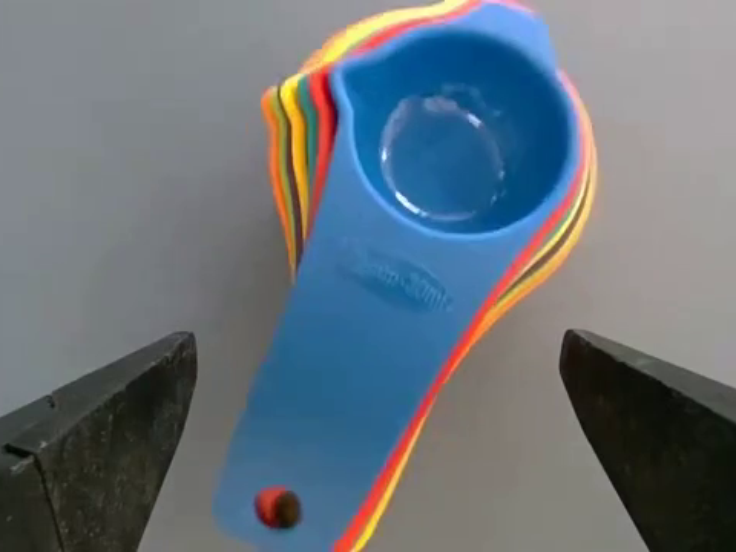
depth of the spot at pixel (397, 134): 10.8 cm.
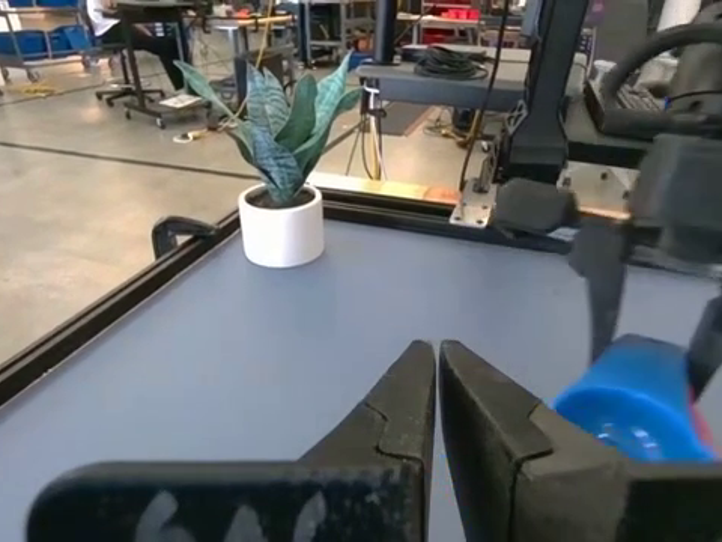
depth of the spot at pixel (65, 506): 3.7 cm.
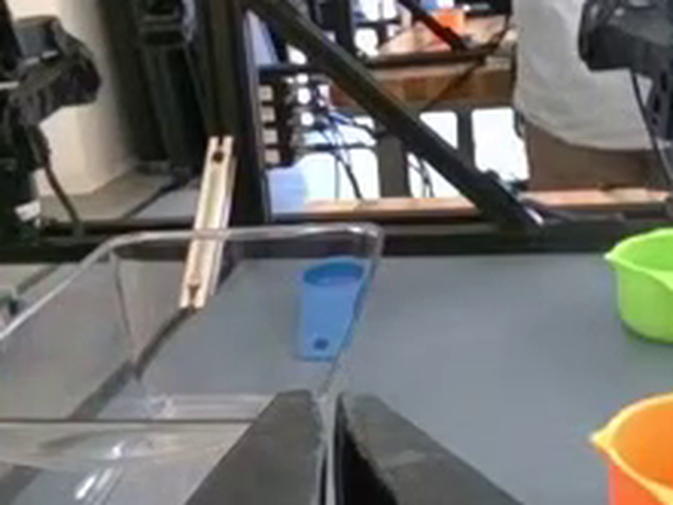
depth of the spot at pixel (503, 232): 82.0 cm.
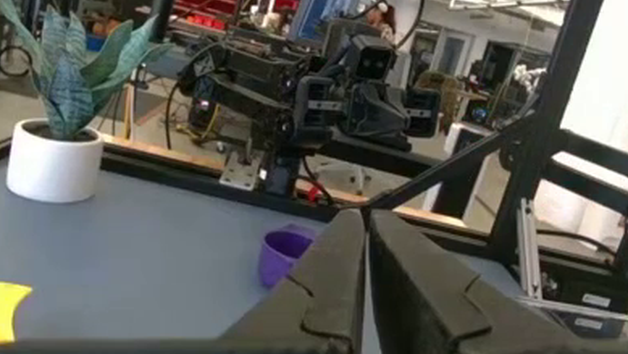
depth of the spot at pixel (372, 320): 53.3 cm.
